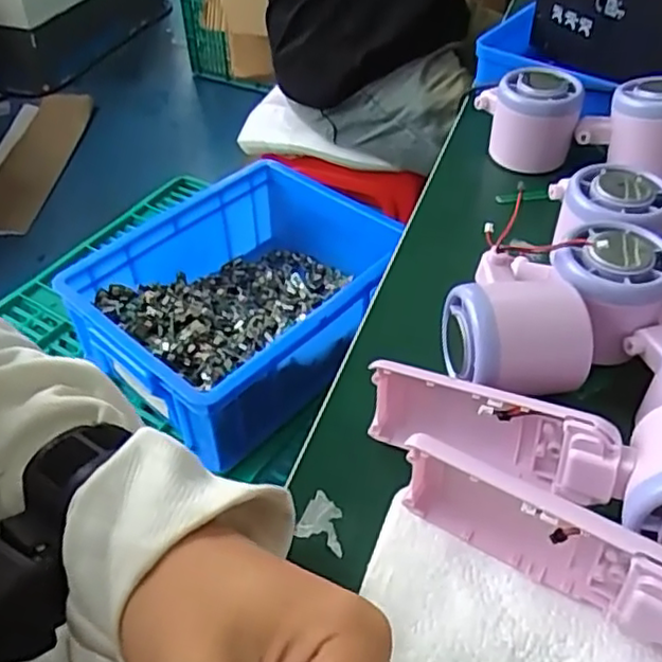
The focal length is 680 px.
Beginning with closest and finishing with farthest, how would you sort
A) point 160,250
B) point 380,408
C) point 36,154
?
point 380,408 < point 160,250 < point 36,154

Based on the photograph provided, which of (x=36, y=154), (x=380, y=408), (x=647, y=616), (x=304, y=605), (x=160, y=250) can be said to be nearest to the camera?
(x=304, y=605)

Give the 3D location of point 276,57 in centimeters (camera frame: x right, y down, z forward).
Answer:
(-7.7, -39.0, 96.0)

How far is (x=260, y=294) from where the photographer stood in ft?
2.76

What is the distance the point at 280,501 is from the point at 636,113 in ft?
1.10

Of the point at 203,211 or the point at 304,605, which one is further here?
the point at 203,211

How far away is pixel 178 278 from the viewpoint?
825 millimetres

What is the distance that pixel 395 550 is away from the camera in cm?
27.8

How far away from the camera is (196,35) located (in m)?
1.94

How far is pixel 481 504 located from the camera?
276 mm

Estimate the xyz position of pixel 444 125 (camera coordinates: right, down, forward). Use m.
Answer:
(0.147, -0.267, 0.882)

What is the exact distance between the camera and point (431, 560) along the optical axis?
0.896ft

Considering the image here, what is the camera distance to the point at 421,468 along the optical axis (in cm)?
28.3

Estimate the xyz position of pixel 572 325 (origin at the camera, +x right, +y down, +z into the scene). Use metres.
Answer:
(0.108, -0.002, 0.309)

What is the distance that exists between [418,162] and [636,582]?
2.587ft

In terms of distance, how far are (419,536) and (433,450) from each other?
0.150 feet

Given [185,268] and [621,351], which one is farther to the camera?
[185,268]

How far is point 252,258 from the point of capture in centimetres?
91.5

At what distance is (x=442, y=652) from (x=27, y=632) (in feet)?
0.48

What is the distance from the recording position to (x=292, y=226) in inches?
35.99

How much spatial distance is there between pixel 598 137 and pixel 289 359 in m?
0.36

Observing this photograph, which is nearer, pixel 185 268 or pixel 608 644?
pixel 608 644

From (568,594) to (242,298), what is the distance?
24.00 inches
